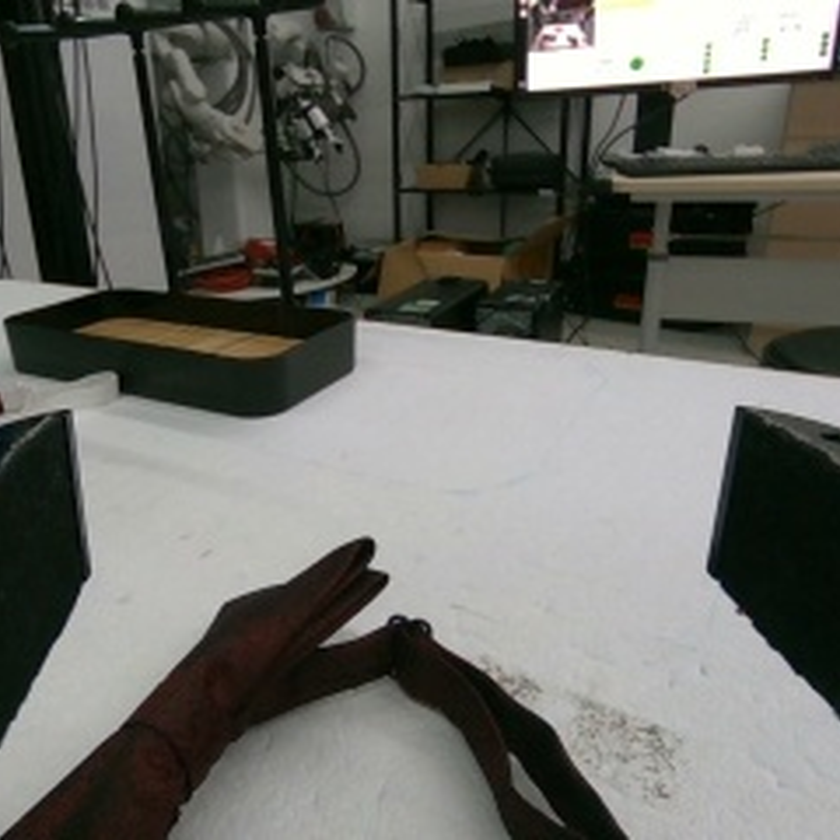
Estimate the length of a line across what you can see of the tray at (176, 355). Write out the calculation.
Real span ≈ 20.2 cm
Edges: (7, 337), (352, 366)
Apparent span = sqrt((352 - 7)^2 + (366 - 337)^2) = 346 px
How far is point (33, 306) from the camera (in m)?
0.62
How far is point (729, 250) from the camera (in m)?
2.38
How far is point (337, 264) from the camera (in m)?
3.31
